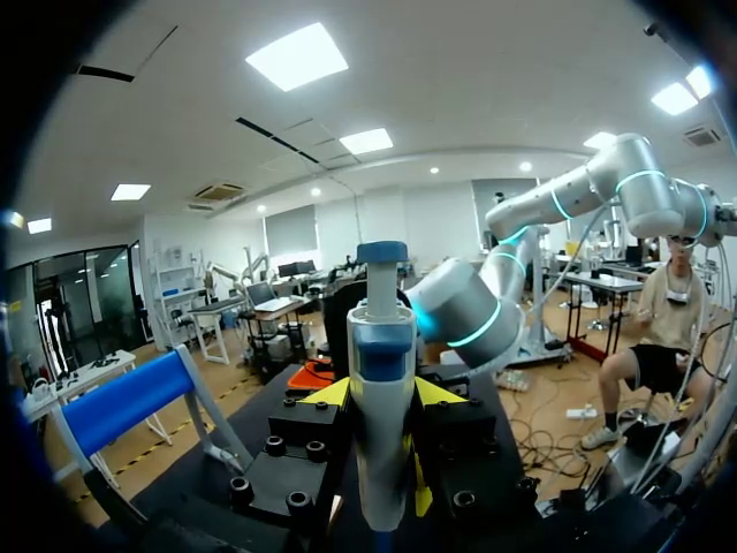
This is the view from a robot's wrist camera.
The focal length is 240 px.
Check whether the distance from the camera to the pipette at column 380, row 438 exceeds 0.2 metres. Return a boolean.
False
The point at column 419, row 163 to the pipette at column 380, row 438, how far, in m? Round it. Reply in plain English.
Roughly 4.2 metres.
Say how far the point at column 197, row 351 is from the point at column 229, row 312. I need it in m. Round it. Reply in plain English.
Somewhere around 1.4 metres.
